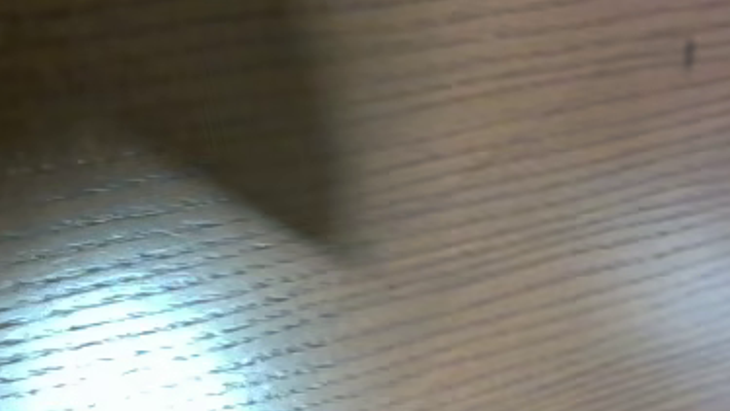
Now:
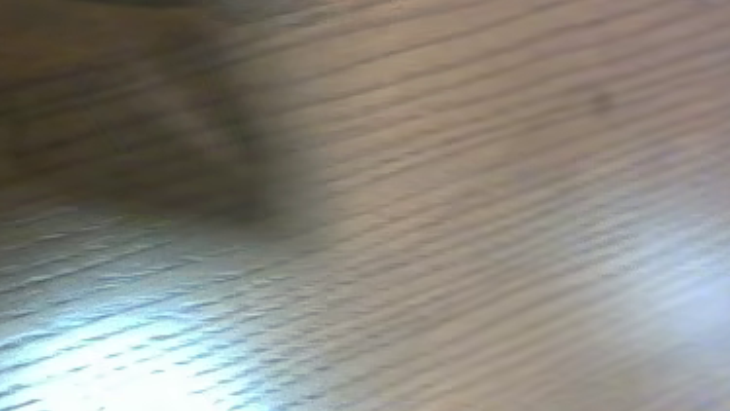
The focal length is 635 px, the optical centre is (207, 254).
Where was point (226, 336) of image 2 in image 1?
[228, 264]
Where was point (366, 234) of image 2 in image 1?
[400, 170]
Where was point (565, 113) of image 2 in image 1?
[645, 61]
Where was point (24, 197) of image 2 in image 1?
[11, 73]
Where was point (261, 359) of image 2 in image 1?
[264, 296]
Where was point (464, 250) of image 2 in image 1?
[506, 203]
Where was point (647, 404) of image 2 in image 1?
[674, 399]
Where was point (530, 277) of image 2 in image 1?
[574, 244]
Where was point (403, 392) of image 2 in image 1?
[416, 352]
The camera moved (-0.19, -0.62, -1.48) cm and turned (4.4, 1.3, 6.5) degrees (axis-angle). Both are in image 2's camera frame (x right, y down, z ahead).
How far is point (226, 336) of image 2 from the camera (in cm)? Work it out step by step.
Match in image 1: (228, 264)
Lens distortion: small
With the camera's turn undone = (228, 264) rotated by (-4.4, -1.3, -6.5) degrees = (217, 311)
Parallax in y = 311 - 336 = -25 px
Pixels from centre = 311 - 254 = 57 px
Depth = (focal length · move down - pixels from centre · move ahead) / parallax = (635 · (-0.62) - 57 · (-1.48)) / (-25) = (-393.7 - (-84.36)) / (-25) = -309.34 / (-25) = 12.4 cm
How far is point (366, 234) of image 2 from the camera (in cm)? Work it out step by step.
Match in image 1: (400, 170)
Lens distortion: small
With the camera's turn undone = (400, 170) rotated by (-4.4, -1.3, -6.5) degrees = (375, 199)
Parallax in y = 199 - 234 = -35 px
Pixels from centre = 199 - 254 = -55 px
Depth = (focal length · move down - pixels from centre · move ahead) / parallax = (635 · (-0.62) - (-55) · (-1.48)) / (-35) = (-393.7 - 81.4) / (-35) = -475.1 / (-35) = 13.6 cm
